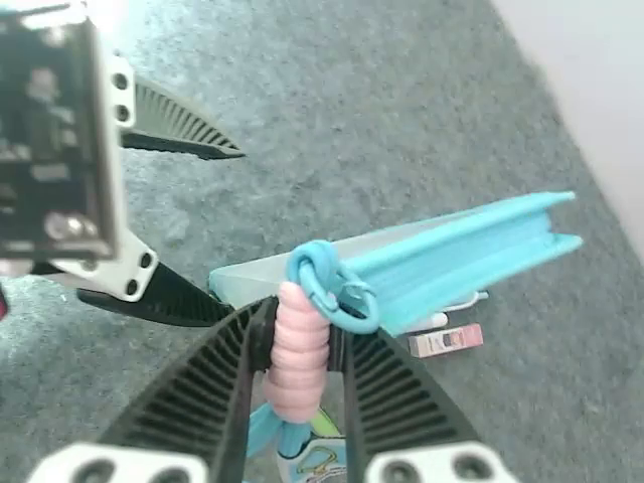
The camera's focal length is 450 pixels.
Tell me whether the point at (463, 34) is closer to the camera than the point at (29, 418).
no
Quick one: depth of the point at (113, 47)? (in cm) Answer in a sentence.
Looking through the camera, the point at (113, 47) is about 33.9 cm away.
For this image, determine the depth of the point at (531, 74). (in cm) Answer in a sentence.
The point at (531, 74) has a depth from the camera of 46.5 cm.
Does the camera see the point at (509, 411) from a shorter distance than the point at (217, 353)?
no
